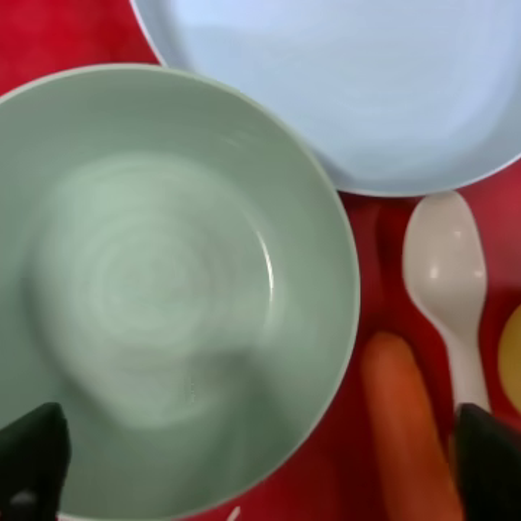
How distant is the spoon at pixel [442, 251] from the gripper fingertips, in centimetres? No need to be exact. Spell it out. eleven centimetres
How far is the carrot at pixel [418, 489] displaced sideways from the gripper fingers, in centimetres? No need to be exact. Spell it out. five centimetres right
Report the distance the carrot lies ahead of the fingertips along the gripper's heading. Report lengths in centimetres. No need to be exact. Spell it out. four centimetres
